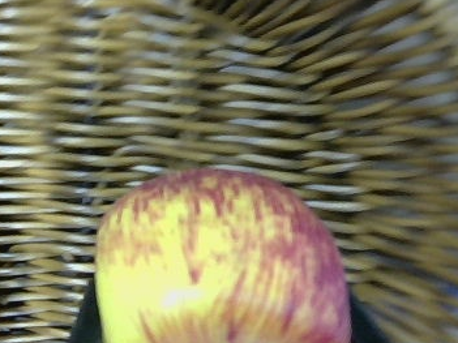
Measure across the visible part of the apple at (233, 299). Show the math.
Physical size: about 5.1 cm
Opposite edges: (98, 299), (347, 299)
Size in the image = 347 - 98 = 249 px
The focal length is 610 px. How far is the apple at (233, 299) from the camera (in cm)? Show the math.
Depth = focal length * physical size / size in the image = 610 * 5.1 / 249 = 12.5 cm
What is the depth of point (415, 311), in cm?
19.9
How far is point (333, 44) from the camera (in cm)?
18.4
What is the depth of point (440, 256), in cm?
19.0
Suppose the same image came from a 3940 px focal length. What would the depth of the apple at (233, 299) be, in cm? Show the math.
Depth = focal length * physical size / size in the image = 3940 * 5.1 / 249 = 80.7 cm
